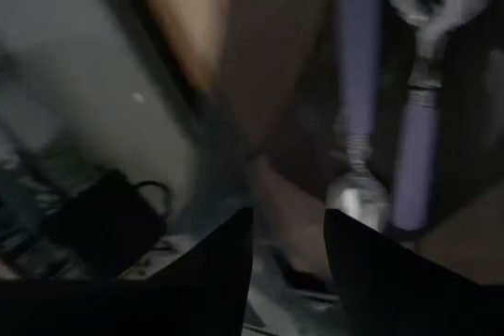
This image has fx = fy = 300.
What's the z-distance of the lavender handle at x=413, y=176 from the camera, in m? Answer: 0.167 metres
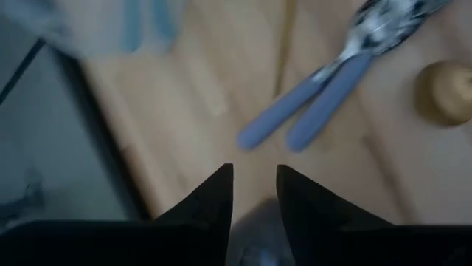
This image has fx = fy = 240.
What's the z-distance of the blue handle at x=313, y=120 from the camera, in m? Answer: 0.179 metres
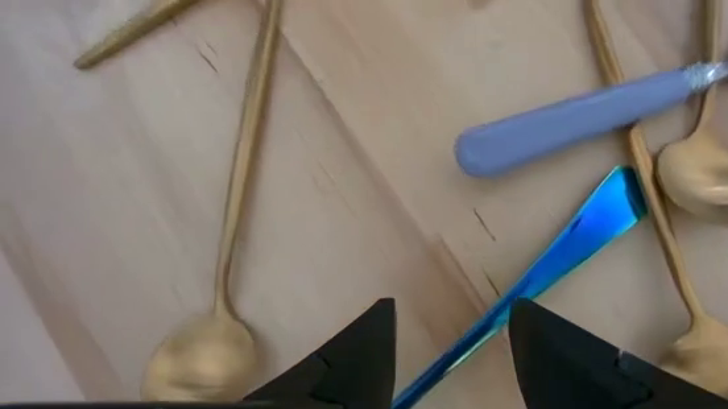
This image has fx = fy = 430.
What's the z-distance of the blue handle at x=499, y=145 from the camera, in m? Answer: 0.146 metres
